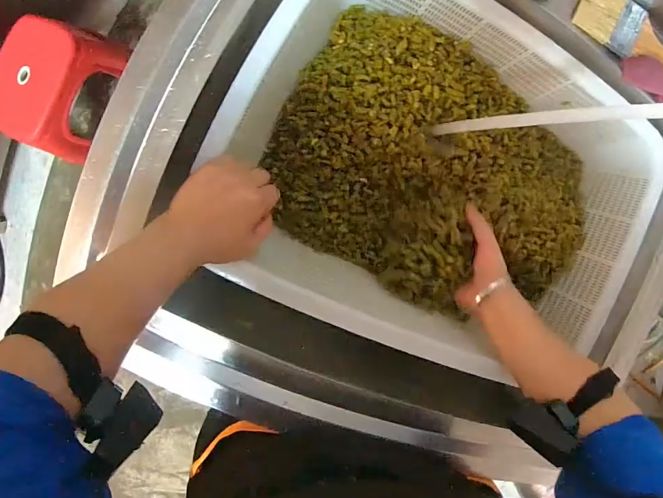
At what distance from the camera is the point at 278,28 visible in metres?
0.348

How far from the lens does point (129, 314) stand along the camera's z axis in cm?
26.5

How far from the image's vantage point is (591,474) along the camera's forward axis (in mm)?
244

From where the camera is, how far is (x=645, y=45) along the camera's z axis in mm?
308

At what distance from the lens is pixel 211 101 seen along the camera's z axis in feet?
1.134

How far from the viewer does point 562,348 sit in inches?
13.87

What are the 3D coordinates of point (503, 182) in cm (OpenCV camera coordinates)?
(19.7, -7.9, 45.6)

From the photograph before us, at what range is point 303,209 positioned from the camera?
0.472 metres

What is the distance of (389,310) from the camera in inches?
17.96

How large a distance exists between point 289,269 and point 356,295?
3.05 inches

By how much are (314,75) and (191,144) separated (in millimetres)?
173

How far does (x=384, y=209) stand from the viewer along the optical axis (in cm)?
48.9

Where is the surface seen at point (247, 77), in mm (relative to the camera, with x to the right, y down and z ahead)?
(-83, -150, 354)

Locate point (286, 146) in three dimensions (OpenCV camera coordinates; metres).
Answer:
(-0.054, -0.114, 0.466)
